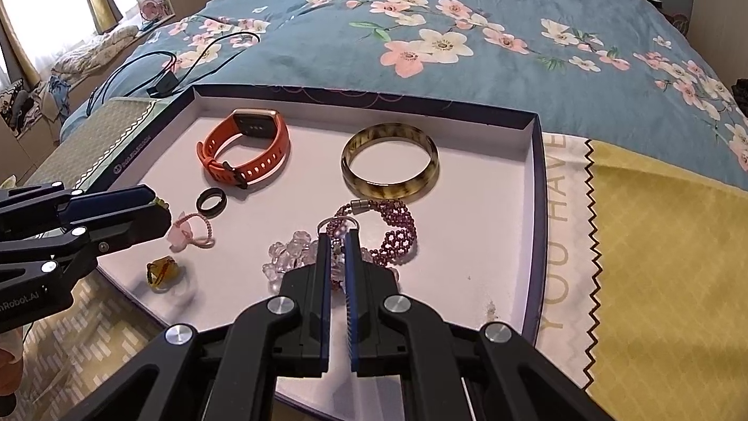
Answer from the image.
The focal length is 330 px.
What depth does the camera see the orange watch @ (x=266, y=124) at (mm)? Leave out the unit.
239
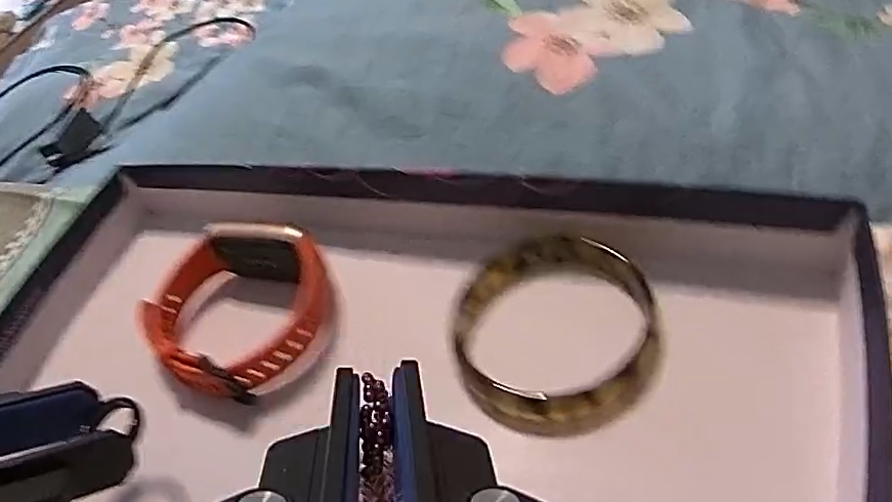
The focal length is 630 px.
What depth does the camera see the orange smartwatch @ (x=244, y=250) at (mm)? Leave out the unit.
225
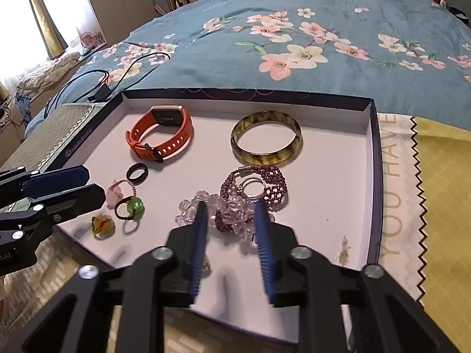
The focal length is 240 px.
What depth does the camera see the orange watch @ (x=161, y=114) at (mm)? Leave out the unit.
252
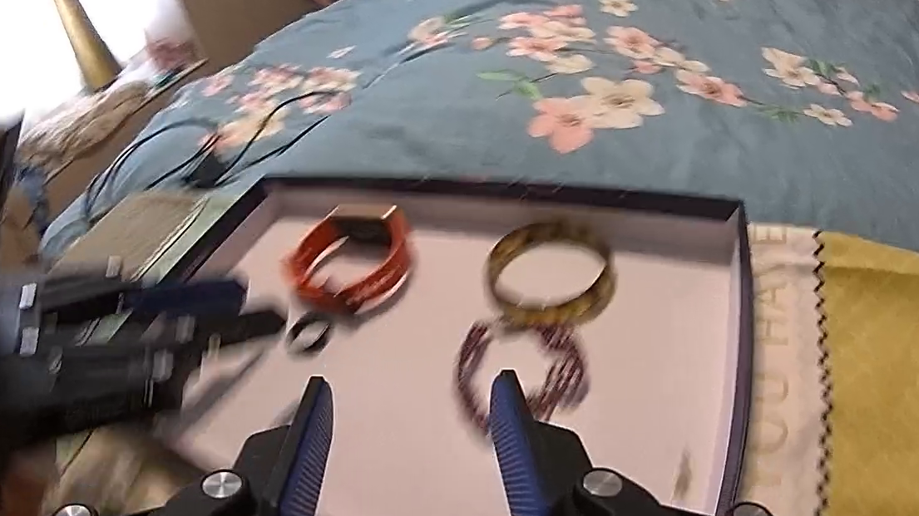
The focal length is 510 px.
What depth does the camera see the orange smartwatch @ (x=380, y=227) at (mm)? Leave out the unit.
281
